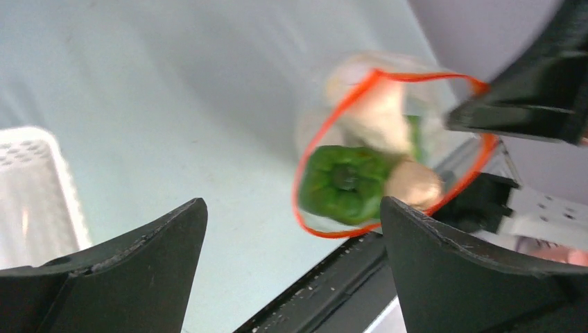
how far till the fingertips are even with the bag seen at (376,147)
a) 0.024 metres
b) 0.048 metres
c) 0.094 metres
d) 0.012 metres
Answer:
c
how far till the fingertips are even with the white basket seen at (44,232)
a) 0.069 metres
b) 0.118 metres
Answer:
a
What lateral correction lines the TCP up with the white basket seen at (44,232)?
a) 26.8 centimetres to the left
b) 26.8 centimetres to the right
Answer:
a
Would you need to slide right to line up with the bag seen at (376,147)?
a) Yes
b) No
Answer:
a
